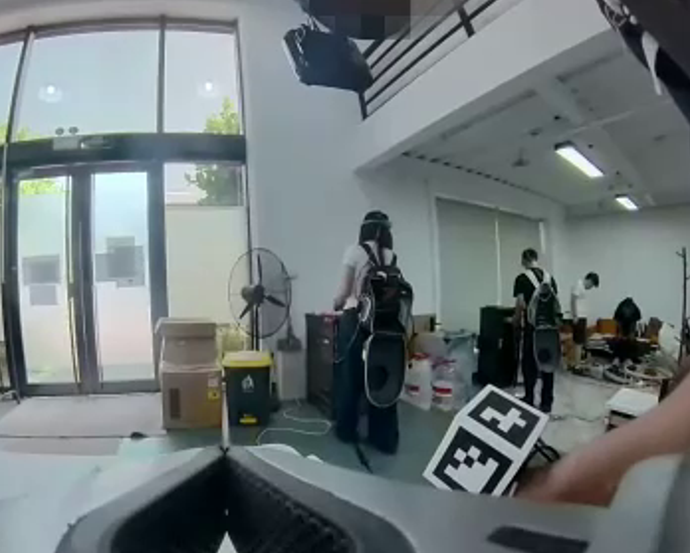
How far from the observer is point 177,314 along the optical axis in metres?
2.517

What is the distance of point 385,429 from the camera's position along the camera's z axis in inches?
76.44

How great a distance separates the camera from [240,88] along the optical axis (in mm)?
2908

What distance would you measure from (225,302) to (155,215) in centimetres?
111.0

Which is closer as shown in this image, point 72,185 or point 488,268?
point 72,185

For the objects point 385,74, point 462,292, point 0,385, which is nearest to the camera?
point 0,385

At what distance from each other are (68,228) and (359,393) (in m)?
2.896

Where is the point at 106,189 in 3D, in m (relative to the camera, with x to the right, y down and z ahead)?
(-2.159, -0.913, 2.183)

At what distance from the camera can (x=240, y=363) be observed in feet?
6.623

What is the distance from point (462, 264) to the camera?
4.159 meters

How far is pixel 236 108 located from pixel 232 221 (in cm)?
128.9

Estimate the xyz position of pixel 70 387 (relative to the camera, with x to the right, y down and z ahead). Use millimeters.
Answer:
(-2504, 1066, 1897)

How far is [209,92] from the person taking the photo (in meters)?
2.769

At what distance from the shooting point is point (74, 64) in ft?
6.456

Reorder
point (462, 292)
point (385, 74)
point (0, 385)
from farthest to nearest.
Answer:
1. point (462, 292)
2. point (385, 74)
3. point (0, 385)

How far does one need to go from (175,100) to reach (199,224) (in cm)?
140.3

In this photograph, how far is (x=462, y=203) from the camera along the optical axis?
423.1 centimetres

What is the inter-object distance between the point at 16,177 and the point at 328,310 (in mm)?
3458

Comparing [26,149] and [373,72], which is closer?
[26,149]

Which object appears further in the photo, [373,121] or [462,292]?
[462,292]

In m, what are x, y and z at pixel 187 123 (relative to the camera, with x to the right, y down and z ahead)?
(-1.476, -1.627, 2.624)

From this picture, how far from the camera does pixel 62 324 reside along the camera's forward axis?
6.254 feet

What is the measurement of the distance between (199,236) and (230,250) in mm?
348
